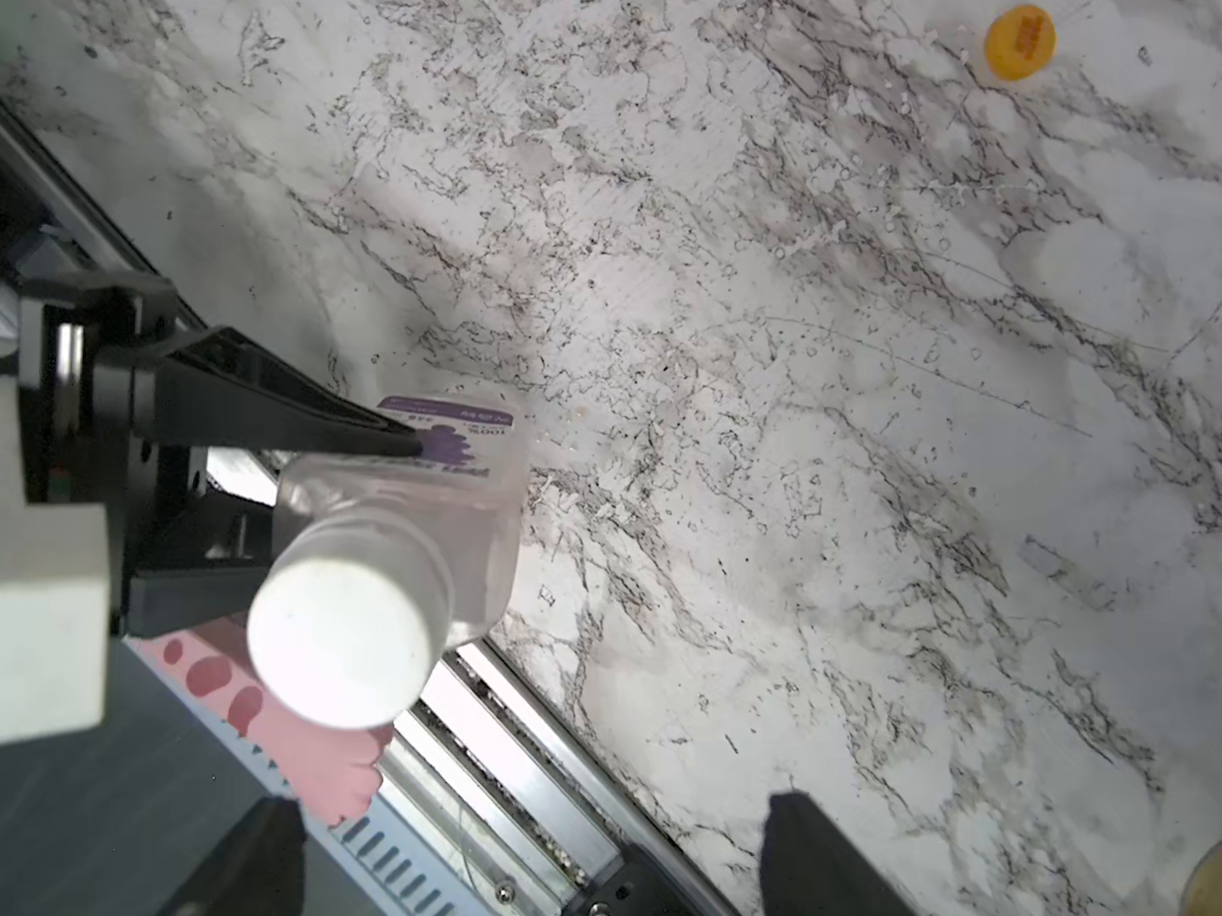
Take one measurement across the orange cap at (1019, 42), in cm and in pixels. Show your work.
True span: about 3.6 cm
Opposite edges: (984, 60), (1053, 26)
Apparent span = sqrt((1053 - 984)^2 + (60 - 26)^2) = 77 px
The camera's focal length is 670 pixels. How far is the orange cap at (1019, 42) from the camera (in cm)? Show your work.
Depth = focal length * true span / apparent span = 670 * 3.6 / 77 = 31.3 cm
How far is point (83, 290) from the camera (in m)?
0.179
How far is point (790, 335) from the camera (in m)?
0.335
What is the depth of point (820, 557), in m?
0.347
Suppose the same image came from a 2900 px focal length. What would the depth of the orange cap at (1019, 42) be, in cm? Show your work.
Depth = focal length * true span / apparent span = 2900 * 3.6 / 77 = 135.6 cm
